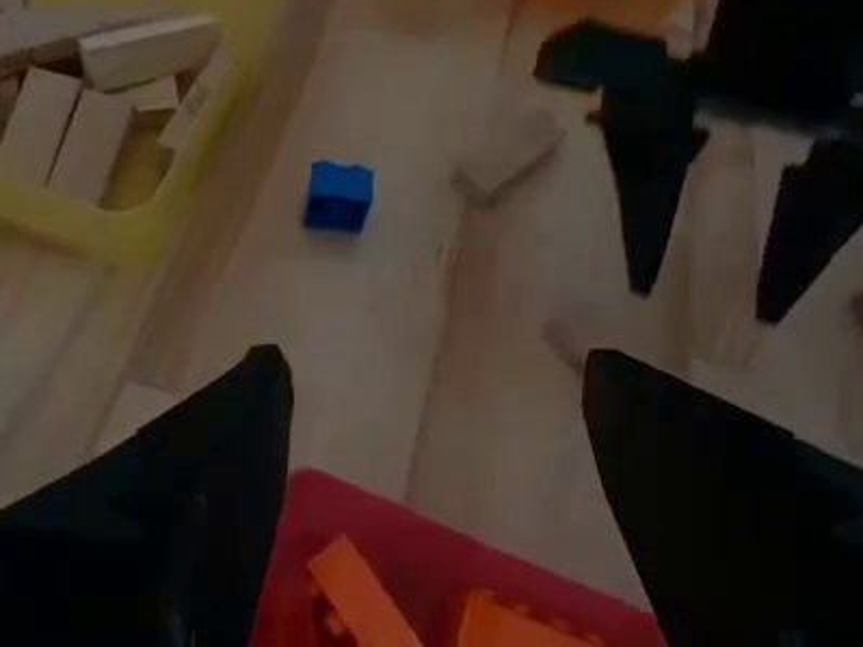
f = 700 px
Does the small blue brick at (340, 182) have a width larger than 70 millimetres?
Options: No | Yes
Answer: No
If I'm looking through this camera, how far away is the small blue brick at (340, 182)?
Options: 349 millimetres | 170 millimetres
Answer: 349 millimetres
